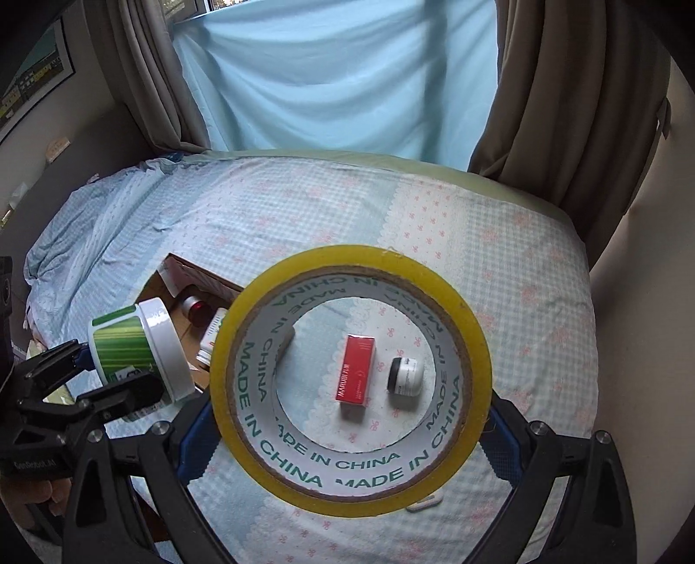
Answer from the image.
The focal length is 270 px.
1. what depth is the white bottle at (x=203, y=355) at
40.2 centimeters
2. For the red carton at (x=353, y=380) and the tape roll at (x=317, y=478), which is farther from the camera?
the red carton
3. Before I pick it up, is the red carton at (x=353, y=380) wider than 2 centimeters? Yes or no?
yes
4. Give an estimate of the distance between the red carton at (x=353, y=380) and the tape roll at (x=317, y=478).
28.5 centimeters
